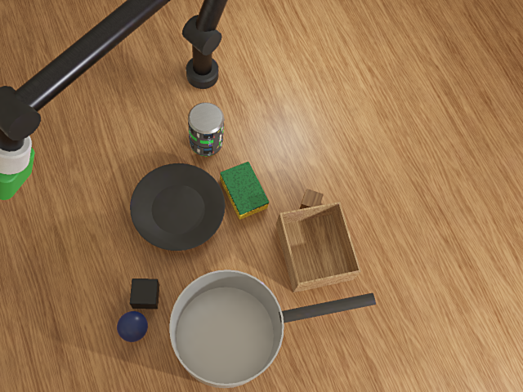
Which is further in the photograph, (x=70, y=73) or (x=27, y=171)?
(x=27, y=171)

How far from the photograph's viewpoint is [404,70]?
136.4 centimetres

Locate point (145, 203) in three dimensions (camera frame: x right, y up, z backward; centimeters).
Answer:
(-24.0, -1.6, -116.5)

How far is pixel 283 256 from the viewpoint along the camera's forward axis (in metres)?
1.157

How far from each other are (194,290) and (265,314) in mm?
157

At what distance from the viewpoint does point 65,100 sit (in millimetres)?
1250

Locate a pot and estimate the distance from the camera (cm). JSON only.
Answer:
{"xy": [236, 326], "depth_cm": 109.1}

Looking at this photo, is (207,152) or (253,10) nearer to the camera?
(207,152)

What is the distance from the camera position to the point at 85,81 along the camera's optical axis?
1.273 metres

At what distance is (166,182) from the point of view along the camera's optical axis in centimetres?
118.8

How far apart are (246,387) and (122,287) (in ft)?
1.007

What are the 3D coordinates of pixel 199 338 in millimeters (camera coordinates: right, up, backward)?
(-118, -274, -1076)

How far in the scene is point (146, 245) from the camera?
1.140 metres

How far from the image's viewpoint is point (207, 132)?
1130mm

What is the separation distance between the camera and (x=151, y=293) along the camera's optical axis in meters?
1.056

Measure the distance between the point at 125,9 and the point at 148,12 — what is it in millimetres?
38

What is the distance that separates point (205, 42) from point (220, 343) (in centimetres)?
59.8

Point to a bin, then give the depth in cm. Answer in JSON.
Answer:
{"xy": [317, 247], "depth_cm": 116.9}

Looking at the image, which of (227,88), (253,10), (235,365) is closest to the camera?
(235,365)
